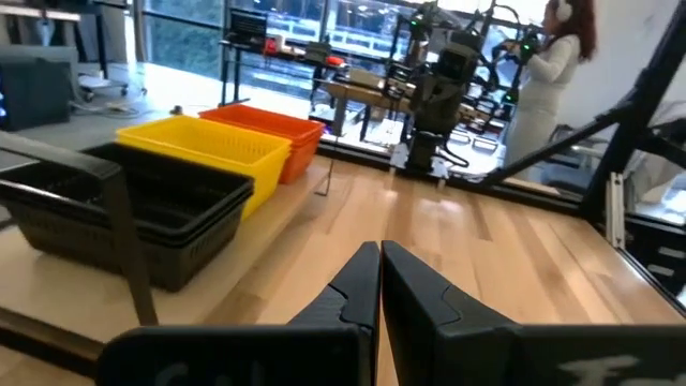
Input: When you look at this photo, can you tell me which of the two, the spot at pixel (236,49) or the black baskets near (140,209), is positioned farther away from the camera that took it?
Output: That would be the spot at pixel (236,49).
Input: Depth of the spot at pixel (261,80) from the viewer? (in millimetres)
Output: The spot at pixel (261,80) sits about 3882mm away.
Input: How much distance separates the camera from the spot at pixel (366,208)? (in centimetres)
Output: Looks like 57.9cm.
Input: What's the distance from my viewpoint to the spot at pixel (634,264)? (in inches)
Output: About 22.3in.
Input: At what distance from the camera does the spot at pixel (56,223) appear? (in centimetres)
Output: About 24.8cm.
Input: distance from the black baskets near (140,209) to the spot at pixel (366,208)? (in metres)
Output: About 0.334m, straight-line.
